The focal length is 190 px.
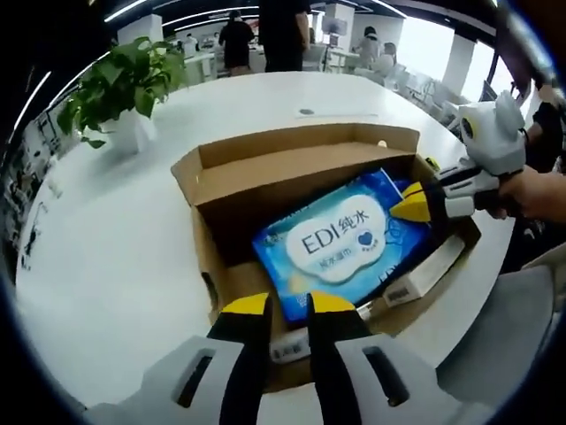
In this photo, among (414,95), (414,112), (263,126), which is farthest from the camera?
(414,95)

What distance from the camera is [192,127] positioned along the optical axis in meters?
0.409

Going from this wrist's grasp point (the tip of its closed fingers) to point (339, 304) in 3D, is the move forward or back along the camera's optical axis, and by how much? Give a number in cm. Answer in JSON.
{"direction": "back", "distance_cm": 3.2}

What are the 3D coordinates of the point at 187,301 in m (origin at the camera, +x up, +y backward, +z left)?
(-0.105, -0.176, 0.118)

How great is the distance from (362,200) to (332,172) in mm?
47

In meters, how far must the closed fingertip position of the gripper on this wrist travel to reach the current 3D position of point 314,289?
0.051

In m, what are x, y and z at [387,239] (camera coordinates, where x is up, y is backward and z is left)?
(-0.030, -0.177, -0.104)

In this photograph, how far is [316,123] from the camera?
1.383 ft

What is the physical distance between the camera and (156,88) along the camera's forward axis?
0.865 feet

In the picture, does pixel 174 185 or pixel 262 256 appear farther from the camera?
pixel 174 185

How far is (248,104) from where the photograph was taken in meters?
0.492

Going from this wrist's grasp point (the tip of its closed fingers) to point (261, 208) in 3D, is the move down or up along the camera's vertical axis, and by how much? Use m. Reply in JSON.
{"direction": "up", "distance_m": 0.053}

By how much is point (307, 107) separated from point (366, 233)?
44.3cm

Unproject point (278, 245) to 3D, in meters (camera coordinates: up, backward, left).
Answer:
(-0.034, -0.185, 0.011)

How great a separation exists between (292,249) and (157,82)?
45.9 centimetres

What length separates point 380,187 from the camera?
199mm

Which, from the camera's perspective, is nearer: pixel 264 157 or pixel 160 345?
pixel 160 345

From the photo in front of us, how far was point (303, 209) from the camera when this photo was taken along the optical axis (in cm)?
19.8

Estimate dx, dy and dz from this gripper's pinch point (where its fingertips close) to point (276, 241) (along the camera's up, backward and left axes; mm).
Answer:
(20, -62, 11)

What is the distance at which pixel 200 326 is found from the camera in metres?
0.161

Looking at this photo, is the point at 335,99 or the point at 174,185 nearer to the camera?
the point at 174,185

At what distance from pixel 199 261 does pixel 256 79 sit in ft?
2.830

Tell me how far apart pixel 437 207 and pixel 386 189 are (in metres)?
0.067

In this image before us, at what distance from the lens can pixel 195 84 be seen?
210.4cm

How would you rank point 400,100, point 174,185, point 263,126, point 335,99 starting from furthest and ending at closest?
1. point 400,100
2. point 335,99
3. point 263,126
4. point 174,185

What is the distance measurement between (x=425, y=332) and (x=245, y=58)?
2977 millimetres

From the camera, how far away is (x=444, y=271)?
0.140 meters
